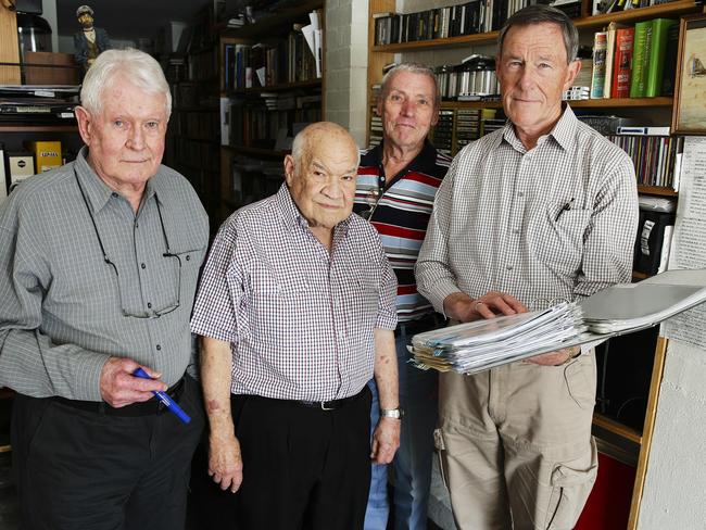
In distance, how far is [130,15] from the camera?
7215mm

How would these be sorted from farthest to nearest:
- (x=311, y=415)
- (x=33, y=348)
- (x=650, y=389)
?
(x=650, y=389) > (x=311, y=415) > (x=33, y=348)

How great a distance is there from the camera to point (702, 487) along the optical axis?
1.88 meters

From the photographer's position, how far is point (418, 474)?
2301mm

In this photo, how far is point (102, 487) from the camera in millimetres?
1511

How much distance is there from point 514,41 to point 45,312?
1304 millimetres

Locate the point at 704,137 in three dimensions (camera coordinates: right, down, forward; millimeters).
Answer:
(1010, -367, 1891)

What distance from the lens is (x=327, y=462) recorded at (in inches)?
67.5

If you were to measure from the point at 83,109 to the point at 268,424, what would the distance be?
0.87 meters

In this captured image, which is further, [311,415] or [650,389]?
[650,389]

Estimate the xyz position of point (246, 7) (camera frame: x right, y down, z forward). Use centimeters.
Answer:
(-80, -193, 491)

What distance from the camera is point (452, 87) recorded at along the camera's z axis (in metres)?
2.87

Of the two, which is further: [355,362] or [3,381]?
[355,362]

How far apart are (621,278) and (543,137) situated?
0.41 meters

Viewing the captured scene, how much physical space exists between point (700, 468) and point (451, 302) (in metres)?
0.89

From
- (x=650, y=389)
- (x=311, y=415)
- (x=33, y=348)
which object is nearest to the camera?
(x=33, y=348)

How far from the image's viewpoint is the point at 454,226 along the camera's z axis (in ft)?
6.18

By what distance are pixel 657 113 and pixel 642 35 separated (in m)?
0.34

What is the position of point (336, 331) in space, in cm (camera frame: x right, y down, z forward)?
(-4, 17, 167)

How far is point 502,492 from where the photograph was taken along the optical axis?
190 centimetres

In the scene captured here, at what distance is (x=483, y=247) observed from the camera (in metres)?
1.79

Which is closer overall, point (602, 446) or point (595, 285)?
point (595, 285)

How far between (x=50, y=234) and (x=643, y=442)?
1779mm
